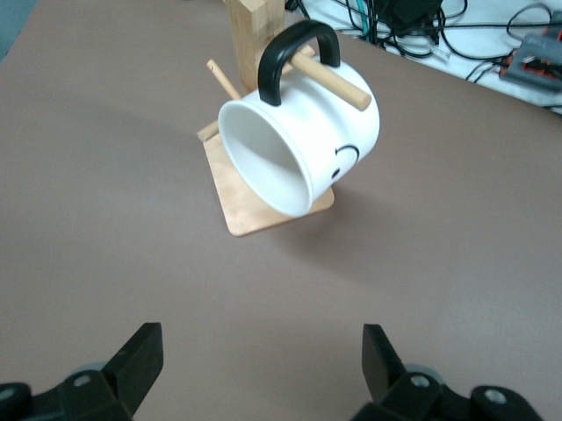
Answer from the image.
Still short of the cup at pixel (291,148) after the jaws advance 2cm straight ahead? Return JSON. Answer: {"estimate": true}
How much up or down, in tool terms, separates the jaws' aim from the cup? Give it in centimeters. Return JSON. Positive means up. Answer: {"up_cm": 9.8}
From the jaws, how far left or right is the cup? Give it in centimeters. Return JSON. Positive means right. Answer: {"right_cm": 1.5}
